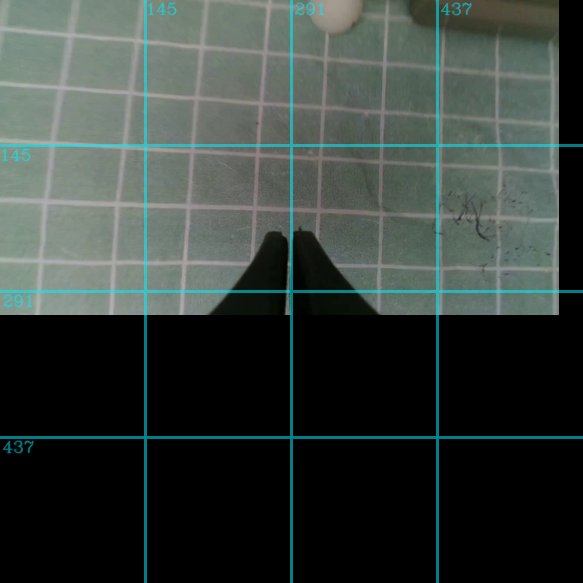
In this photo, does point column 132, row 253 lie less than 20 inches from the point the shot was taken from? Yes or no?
yes
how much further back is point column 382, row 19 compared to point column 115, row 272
Approximately 1.9 inches.
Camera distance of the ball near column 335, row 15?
I'd say 11.4 inches.
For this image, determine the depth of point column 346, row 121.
Maybe 12.0 inches.
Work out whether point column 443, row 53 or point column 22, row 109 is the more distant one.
Point column 443, row 53 lies farther out.
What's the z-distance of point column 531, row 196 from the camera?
I'd say 12.6 inches.
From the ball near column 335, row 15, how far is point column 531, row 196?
Somewhere around 8.4 inches.
